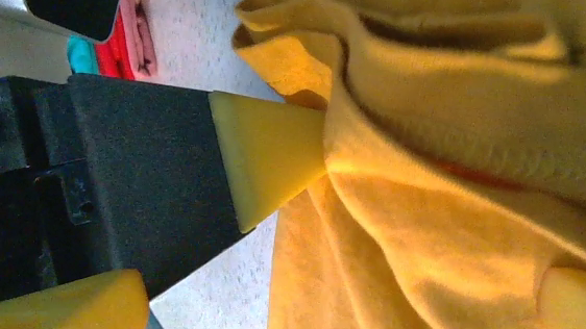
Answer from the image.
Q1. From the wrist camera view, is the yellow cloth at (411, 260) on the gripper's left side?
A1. Nope.

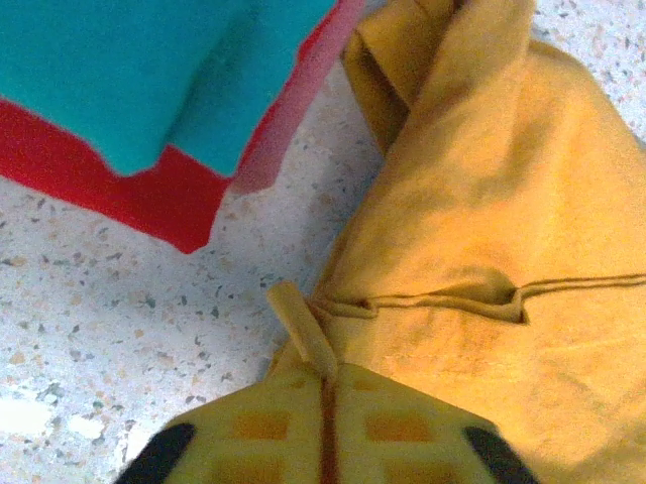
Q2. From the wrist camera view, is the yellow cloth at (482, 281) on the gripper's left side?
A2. Nope.

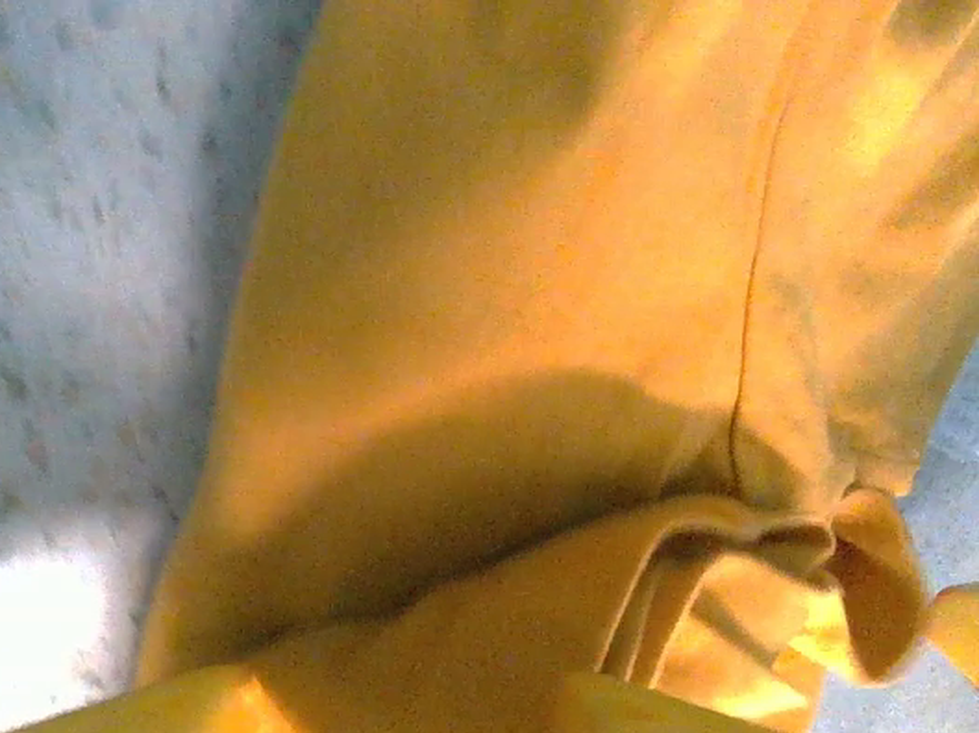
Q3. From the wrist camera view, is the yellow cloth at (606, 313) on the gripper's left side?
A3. Nope.

